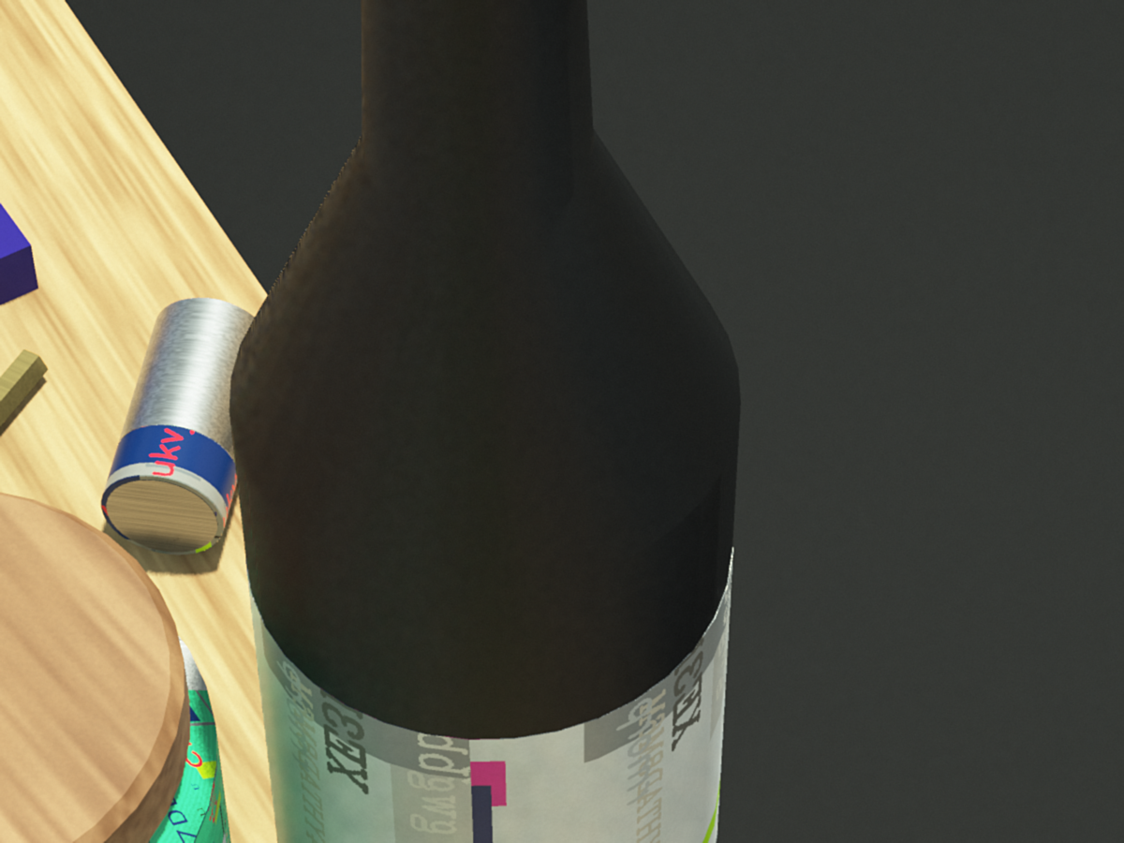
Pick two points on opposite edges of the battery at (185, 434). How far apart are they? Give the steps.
Actual size ≈ 5.6 cm
Endpoints: (152, 550), (223, 301)
Size in the image = sqrt((223 - 152)^2 + (550 - 301)^2) = 259 px
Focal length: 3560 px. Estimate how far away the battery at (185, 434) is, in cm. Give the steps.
Distance from the camera = focal length * actual size / size in the image = 3560 * 5.6 / 259 = 77.0 cm
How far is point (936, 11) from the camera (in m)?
1.728
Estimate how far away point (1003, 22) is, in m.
1.723
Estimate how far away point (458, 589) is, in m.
0.505
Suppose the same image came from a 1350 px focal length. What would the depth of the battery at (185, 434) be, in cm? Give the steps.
Distance from the camera = focal length * actual size / size in the image = 1350 * 5.6 / 259 = 29.2 cm
